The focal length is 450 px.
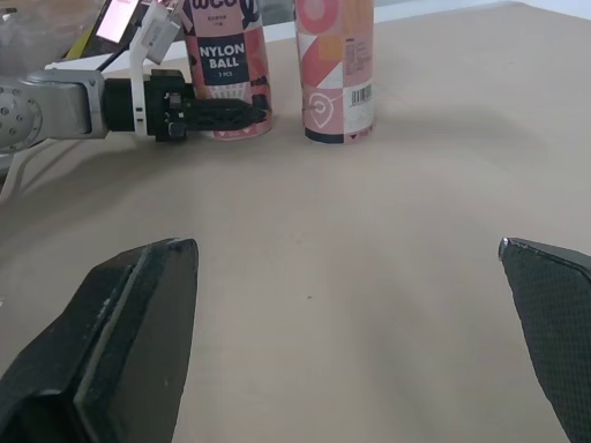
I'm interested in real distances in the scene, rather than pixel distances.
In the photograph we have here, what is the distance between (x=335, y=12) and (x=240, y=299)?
0.757 feet

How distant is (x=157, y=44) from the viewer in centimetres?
37.8

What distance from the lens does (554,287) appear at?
0.266ft

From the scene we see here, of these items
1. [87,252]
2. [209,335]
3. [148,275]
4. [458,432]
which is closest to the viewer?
[148,275]

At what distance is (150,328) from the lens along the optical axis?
0.222 ft

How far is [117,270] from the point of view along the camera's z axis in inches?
2.90

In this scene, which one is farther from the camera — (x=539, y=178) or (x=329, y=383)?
(x=539, y=178)

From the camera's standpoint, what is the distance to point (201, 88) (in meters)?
0.404

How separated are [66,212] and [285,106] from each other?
9.31 inches

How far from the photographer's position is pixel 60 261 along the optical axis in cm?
31.0

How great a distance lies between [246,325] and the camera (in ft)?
0.792

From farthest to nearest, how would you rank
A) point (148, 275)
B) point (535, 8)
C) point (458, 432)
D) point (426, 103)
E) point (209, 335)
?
point (535, 8) → point (426, 103) → point (209, 335) → point (458, 432) → point (148, 275)

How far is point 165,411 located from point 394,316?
17.7 cm

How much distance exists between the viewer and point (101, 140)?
1.502ft

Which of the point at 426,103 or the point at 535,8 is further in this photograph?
the point at 535,8

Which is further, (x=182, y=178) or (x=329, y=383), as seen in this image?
(x=182, y=178)

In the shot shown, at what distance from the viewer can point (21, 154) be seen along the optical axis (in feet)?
1.492

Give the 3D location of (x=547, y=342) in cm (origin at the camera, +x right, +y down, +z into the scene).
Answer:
(4.7, 2.3, 8.3)

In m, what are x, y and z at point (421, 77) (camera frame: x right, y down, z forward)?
(0.143, -0.163, 0.504)

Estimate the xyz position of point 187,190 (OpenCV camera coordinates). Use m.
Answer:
(-0.086, -0.025, 0.360)

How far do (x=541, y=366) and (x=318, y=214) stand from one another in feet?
0.770

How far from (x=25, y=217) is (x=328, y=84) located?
0.267 meters
